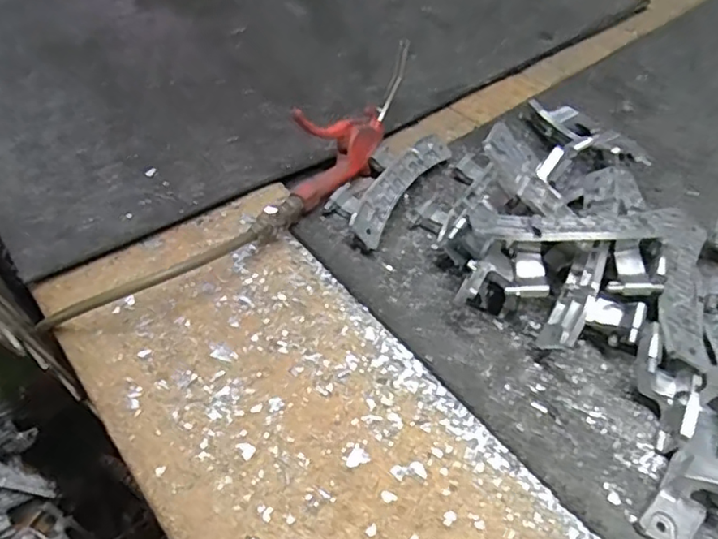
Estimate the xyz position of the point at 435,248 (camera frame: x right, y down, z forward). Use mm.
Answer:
(66, -18, 522)

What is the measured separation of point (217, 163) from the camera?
22.66 inches

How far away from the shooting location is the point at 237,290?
48.6 centimetres

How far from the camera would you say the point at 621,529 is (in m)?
0.361

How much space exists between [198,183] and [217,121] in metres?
0.098

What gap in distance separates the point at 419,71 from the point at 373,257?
0.275m

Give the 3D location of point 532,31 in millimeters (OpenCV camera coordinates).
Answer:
(217, -298, 757)

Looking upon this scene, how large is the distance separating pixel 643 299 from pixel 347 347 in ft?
0.709

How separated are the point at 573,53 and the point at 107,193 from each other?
1.805 feet

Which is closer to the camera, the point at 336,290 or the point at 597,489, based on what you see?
the point at 597,489

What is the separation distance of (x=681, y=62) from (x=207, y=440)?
67.3 centimetres

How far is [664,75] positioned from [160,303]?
60.3 cm

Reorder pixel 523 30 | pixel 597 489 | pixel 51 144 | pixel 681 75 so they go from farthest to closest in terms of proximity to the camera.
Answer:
1. pixel 523 30
2. pixel 681 75
3. pixel 51 144
4. pixel 597 489

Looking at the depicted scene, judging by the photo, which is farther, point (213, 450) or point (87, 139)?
point (87, 139)

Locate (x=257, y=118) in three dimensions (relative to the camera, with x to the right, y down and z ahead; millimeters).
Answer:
(-105, -155, 626)

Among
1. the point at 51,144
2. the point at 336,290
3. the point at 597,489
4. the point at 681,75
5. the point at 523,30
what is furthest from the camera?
the point at 523,30

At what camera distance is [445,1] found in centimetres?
79.9

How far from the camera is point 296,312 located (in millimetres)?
473

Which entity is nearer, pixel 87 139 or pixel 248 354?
pixel 248 354

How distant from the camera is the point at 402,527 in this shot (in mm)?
366

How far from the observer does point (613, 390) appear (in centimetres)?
43.8

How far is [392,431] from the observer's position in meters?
0.407

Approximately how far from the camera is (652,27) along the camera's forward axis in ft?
2.486
